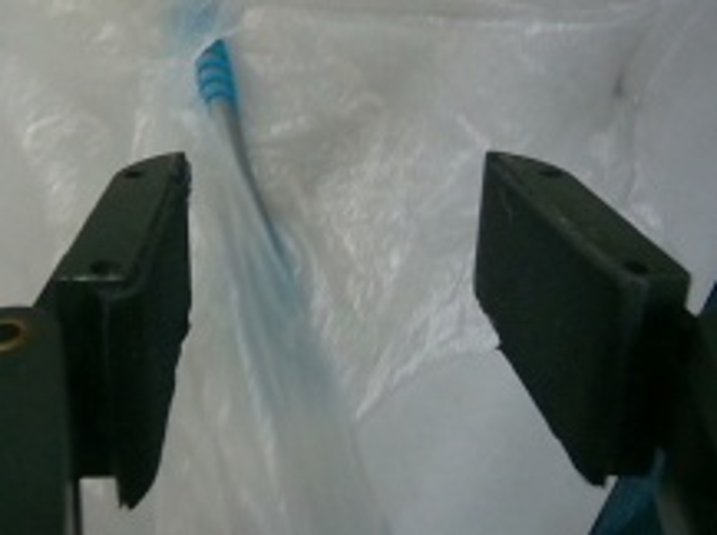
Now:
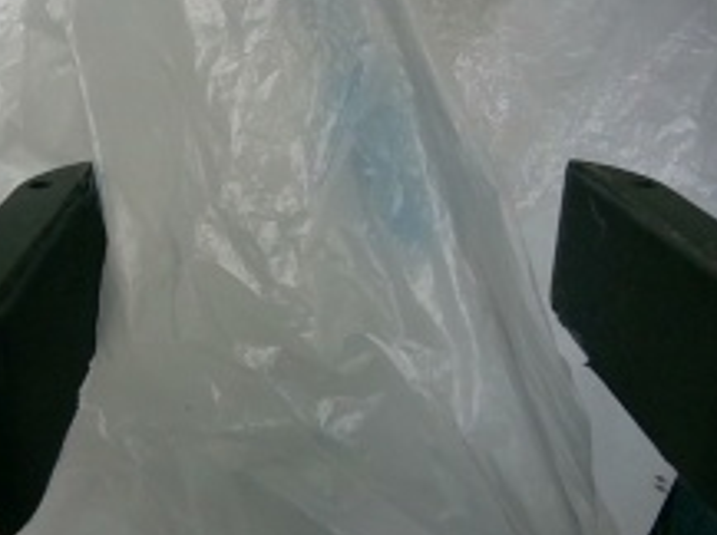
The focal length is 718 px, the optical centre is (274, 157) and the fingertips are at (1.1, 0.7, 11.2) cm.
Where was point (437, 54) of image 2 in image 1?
[335, 205]
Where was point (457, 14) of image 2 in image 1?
[358, 165]
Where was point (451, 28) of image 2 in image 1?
[350, 179]
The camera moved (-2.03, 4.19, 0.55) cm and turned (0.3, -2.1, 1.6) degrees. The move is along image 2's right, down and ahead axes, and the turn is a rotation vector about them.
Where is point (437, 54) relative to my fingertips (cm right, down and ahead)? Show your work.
In image 1: (335, 205)
Lens distortion: small
With the camera's turn undone = (335, 205) rotated by (-0.3, 2.1, -1.6) degrees = (363, 207)
Shift in y = 207 − 54 = 153 px
Pixels from centre = 207 − 157 = 50 px
Depth = (focal length × move down − pixels from centre × move ahead) / shift = (718 × 4.19 − 50 × 0.55) / 153 = (3008.42 − 27.5) / 153 = 2980.92 / 153 = 19.5 cm
Right of the camera = (x − centre x) × depth / focal length = (437 − 274) × 19.5 / 718 = 4.4 cm
Down from the camera = (y − centre y) × depth / focal length = (54 − 157) × 19.5 / 718 = -2.8 cm
From the fingertips = (right, down, depth) − fingertips = (4.4, -2.8, 19.5) − (1.1, 0.7, 11.2) = (3.3, -3.5, 8.3) cm
Between the fingers? no
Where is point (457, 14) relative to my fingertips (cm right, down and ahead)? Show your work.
In image 1: (358, 165)
Lens distortion: small
With the camera's turn undone = (358, 165) rotated by (-0.3, 2.1, -1.6) degrees = (385, 166)
Shift in y = 166 − 14 = 152 px
Pixels from centre = 166 − 157 = 9 px
Depth = (focal length × move down − pixels from centre × move ahead) / shift = (718 × 4.19 − 9 × 0.55) / 152 = (3008.42 − 4.95) / 152 = 3003.47 / 152 = 19.8 cm
Right of the camera = (x − centre x) × depth / focal length = (457 − 274) × 19.8 / 718 = 5.0 cm
Down from the camera = (y − centre y) × depth / focal length = (14 − 157) × 19.8 / 718 = -3.9 cm
From the fingertips = (right, down, depth) − fingertips = (5.0, -3.9, 19.8) − (1.1, 0.7, 11.2) = (3.9, -4.6, 8.6) cm
Between the fingers? no
